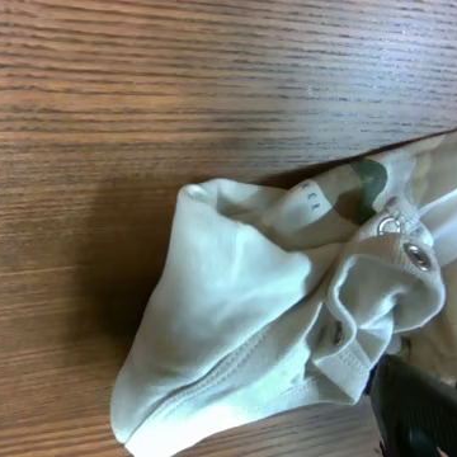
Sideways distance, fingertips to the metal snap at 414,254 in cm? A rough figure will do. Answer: right by 9
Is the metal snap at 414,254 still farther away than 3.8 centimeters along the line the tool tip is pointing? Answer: Yep.
